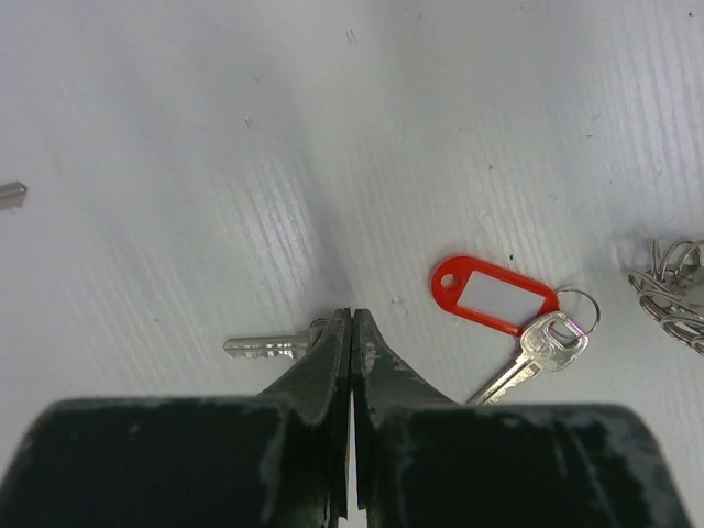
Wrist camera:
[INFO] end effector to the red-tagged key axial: 11 millimetres.
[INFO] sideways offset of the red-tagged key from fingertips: Right 43 millimetres.
